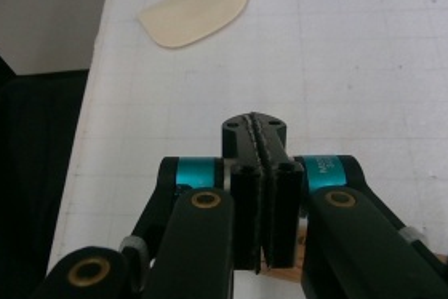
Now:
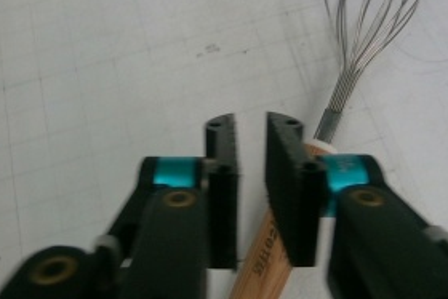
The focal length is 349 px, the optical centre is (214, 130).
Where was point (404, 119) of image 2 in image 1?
out of view
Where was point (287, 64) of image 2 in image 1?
out of view
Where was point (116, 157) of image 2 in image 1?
out of view
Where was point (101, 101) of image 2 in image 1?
out of view
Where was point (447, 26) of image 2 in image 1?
out of view
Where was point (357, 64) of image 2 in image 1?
out of view
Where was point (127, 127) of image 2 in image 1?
out of view
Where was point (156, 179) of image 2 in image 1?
on the gripper
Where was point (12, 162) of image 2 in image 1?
out of view
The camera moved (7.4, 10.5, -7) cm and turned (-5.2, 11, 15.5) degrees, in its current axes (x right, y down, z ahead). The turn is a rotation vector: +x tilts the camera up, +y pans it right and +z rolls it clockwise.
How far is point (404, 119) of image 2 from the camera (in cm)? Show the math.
In image 1: out of view, so can't triangulate
Depth by eye ≈ 20.6 cm
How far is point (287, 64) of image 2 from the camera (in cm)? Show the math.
In image 1: out of view, so can't triangulate
Depth by eye ≈ 21.8 cm
